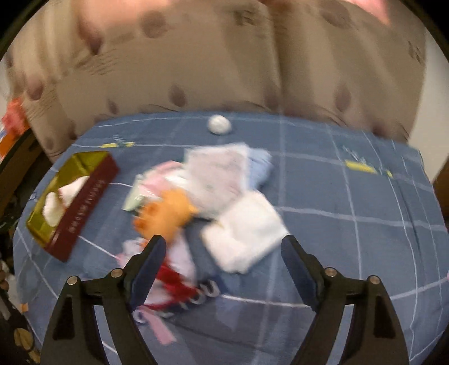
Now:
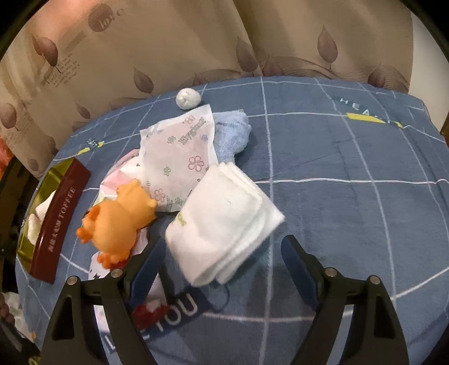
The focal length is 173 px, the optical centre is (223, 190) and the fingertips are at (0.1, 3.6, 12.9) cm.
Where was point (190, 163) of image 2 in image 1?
[227, 185]
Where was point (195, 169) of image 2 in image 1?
[230, 190]
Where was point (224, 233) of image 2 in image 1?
[252, 238]
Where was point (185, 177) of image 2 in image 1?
[222, 195]
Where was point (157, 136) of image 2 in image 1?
[202, 158]
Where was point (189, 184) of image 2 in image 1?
[224, 200]
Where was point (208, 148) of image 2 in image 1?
[242, 177]
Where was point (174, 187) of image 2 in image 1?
[212, 201]
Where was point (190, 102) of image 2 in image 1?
[223, 129]
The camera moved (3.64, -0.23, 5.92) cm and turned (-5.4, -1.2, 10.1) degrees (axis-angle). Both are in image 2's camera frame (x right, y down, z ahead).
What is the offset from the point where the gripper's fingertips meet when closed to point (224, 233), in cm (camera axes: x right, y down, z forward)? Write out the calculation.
Match in image 1: (252, 238)
Lens distortion: small
Without the rotation = (252, 238) rotated by (5.4, 1.2, -10.1) degrees = (262, 215)
Shift in x = 262 − 224 = 38 px
Pixels from centre = 262 − 223 = 39 px
Depth = (focal length × move right − pixels from centre × move ahead) / shift = (173 × 3.64 − 39 × 5.92) / 38 = (629.72 − 230.88) / 38 = 398.84 / 38 = 10.5 cm
Right of the camera = (x − centre x) × depth / focal length = (224 − 223) × 10.5 / 173 = 0.1 cm
Down from the camera = (y − centre y) × depth / focal length = (233 − 190) × 10.5 / 173 = 2.6 cm
Offset = (right, down, depth) − fingertips = (0.1, 2.6, 10.5) − (0.1, 3.6, 12.9) = (0.0, -1.0, -2.4) cm
Between the fingers? maybe
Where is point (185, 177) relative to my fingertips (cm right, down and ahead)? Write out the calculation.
Match in image 1: (222, 195)
Lens distortion: small
Without the rotation = (222, 195) rotated by (5.4, 1.2, -10.1) degrees = (225, 179)
Shift in x = 225 − 185 = 40 px
Pixels from centre = 225 − 223 = 2 px
Depth = (focal length × move right − pixels from centre × move ahead) / shift = (173 × 3.64 − 2 × 5.92) / 40 = (629.72 − 11.84) / 40 = 617.88 / 40 = 15.4 cm
Right of the camera = (x − centre x) × depth / focal length = (185 − 223) × 15.4 / 173 = -3.4 cm
Down from the camera = (y − centre y) × depth / focal length = (177 − 190) × 15.4 / 173 = -1.2 cm
Offset = (right, down, depth) − fingertips = (-3.4, -1.2, 15.4) − (0.1, 3.6, 12.9) = (-3.5, -4.8, 2.5) cm
Between the fingers? no
